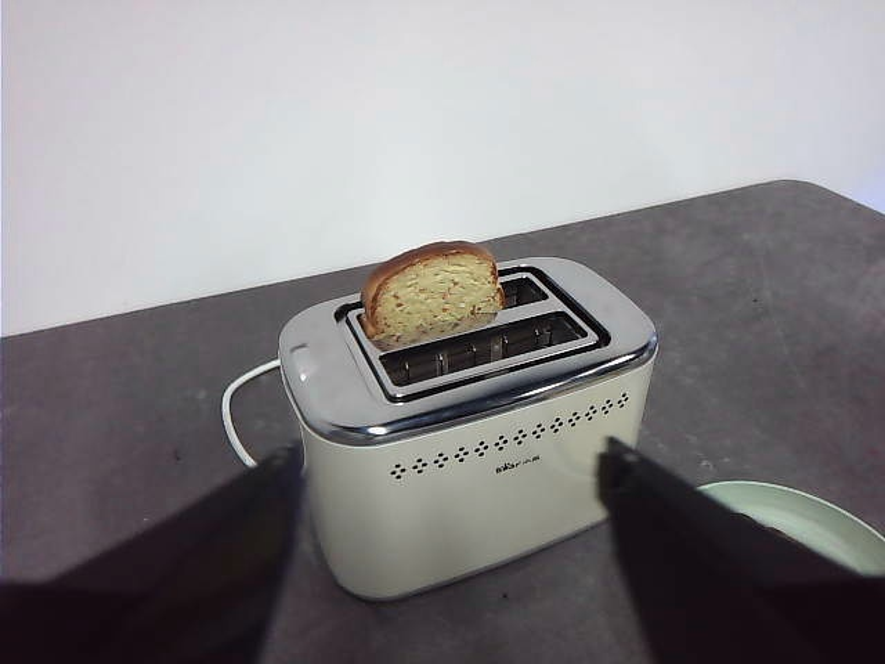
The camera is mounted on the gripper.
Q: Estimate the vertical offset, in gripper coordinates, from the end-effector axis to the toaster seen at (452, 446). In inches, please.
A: 4.9 down
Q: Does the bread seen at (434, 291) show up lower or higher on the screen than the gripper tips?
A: higher
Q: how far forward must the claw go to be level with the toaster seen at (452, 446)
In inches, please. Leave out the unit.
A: 8.4
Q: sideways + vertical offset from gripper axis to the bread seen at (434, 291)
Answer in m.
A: 0.013 left, 0.055 down
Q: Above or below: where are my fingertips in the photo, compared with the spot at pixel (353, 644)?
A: above
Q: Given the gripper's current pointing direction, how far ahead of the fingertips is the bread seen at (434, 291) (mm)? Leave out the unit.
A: 309
